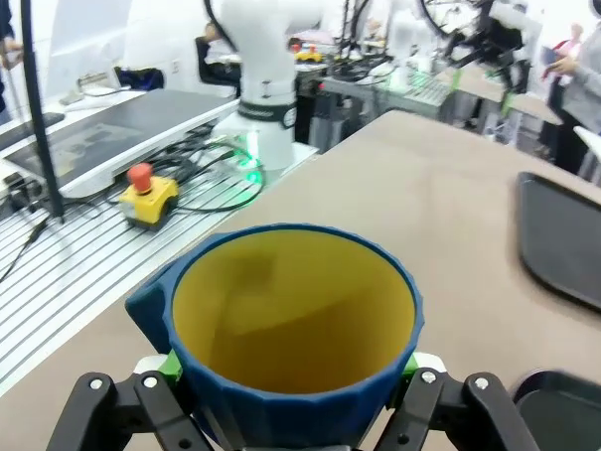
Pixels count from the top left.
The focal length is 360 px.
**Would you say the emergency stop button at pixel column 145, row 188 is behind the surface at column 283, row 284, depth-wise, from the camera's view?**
yes

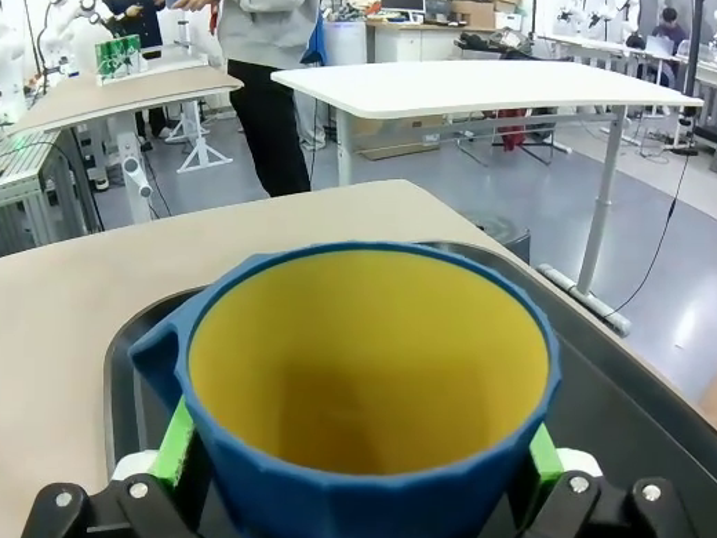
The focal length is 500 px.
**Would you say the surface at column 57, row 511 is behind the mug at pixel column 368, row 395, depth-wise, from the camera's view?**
no

